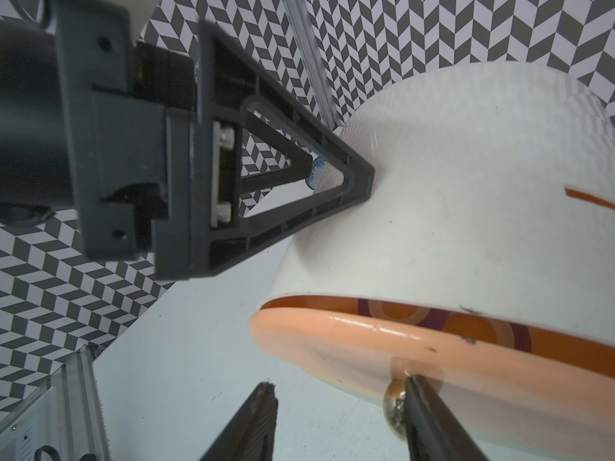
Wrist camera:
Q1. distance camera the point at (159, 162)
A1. 3.0 inches

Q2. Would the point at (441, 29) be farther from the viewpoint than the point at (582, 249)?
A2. yes

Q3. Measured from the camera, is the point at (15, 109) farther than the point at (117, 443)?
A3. no

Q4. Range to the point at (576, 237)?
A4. 3.1 inches

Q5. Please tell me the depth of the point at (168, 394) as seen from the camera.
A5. 14.9 inches

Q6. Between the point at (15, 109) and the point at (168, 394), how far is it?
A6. 16.5 inches

